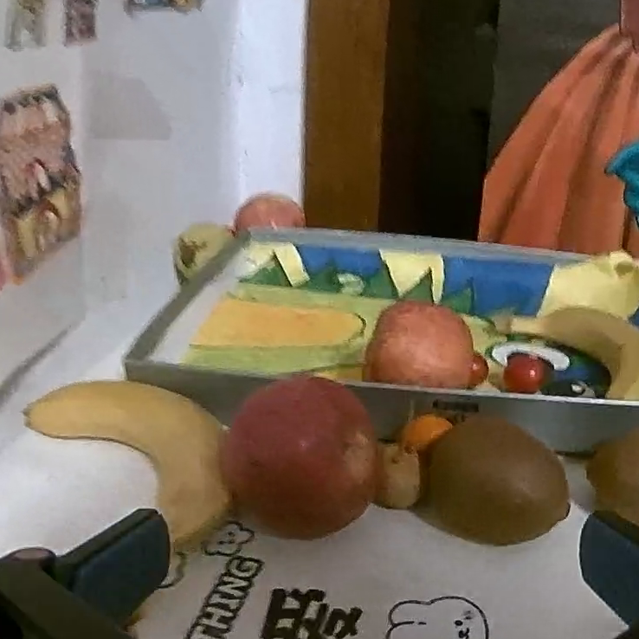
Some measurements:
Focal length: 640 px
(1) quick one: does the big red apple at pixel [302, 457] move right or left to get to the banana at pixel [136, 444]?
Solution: left
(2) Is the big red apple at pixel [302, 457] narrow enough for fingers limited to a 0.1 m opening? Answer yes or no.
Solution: Yes.
